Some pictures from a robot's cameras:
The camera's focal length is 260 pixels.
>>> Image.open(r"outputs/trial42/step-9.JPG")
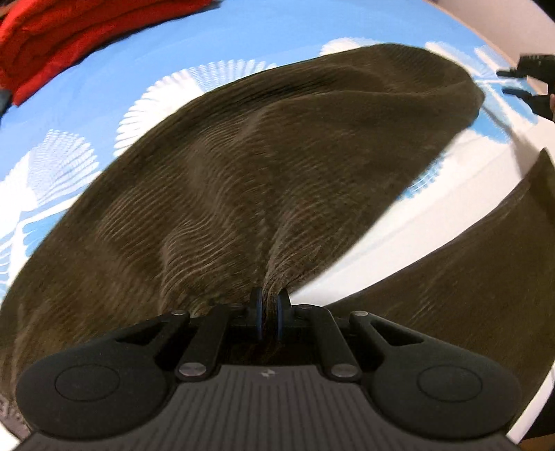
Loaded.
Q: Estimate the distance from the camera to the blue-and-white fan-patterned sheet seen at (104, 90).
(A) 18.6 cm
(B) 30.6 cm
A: (B)
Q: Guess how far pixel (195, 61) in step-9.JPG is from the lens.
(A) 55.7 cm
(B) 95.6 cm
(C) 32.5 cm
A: (C)
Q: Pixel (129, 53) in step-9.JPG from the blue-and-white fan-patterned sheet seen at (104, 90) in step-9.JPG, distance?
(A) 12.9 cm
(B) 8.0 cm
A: (A)
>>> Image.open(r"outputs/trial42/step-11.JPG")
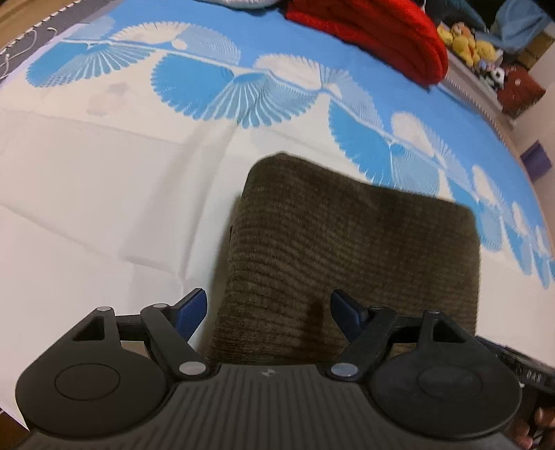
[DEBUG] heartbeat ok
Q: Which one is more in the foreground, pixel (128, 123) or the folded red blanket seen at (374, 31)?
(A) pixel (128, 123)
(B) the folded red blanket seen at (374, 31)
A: (A)
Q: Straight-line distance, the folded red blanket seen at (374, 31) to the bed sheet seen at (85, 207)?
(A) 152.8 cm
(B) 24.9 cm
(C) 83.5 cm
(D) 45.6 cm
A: (C)
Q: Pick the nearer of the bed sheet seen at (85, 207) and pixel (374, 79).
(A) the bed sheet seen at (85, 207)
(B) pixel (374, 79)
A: (A)
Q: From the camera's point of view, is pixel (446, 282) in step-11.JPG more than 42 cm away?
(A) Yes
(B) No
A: (B)
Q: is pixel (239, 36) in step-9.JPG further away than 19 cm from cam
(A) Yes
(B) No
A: (A)
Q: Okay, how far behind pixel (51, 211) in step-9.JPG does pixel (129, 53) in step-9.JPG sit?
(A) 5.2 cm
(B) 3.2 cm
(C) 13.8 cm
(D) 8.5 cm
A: (C)
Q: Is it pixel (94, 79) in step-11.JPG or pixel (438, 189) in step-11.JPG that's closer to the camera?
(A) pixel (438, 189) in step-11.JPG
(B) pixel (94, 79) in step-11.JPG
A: (B)
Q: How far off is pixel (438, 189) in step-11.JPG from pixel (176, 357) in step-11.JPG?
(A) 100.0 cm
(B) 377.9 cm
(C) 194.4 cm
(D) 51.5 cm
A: (D)
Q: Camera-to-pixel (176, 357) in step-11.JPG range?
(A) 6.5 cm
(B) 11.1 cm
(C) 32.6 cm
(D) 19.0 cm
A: (A)
